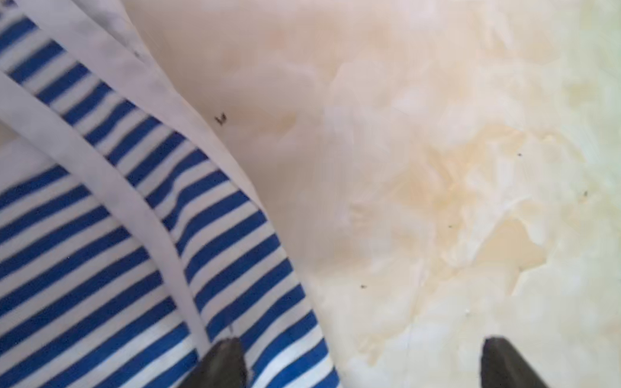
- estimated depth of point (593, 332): 188mm
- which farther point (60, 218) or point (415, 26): Point (415, 26)
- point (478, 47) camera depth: 195mm
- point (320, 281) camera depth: 163mm
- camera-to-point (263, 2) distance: 172mm
